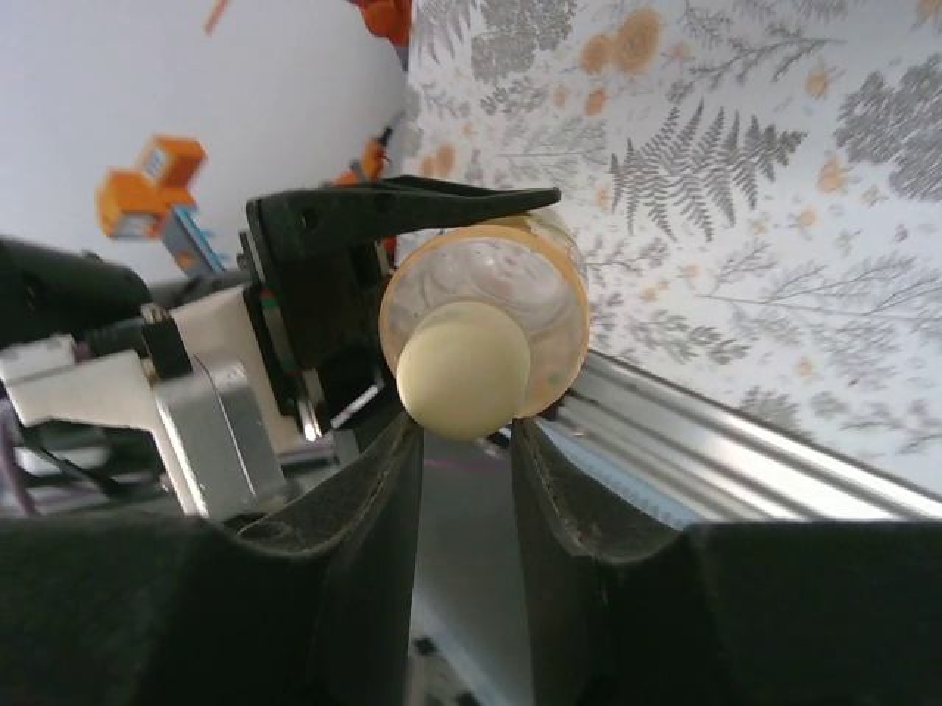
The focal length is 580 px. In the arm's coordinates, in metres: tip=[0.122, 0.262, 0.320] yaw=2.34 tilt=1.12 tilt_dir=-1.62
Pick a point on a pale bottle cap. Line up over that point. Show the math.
Pale bottle cap: pixel (464, 372)
Where the gripper would land: (918, 340)
Error right in the picture ≈ 0.012 m, ignoring height (the point only appears left of the landing spot because of the viewpoint)
Error up in the picture ≈ 0.016 m, ignoring height (the point only appears below the landing spot because of the viewpoint)
Picture right, in the arm's axes = (cos(yaw), sin(yaw)) = (cos(2.34), sin(2.34)) = (-0.696, 0.718)
Picture up, in the arm's axes = (-sin(yaw), cos(yaw)) = (-0.718, -0.696)
Move = error right · picture right + error up · picture up = 0.012 · (-0.696, 0.718) + 0.016 · (-0.718, -0.696) = (-0.020, -0.003) m
New position = tip + move = (0.122, 0.262) + (-0.020, -0.003) = (0.102, 0.259) m
Length of the move = √((-0.020)² + (-0.003)²) = 0.02022 m
Already lined up (within 0.02 m)? 0.02022 ≥ 0.02, so no
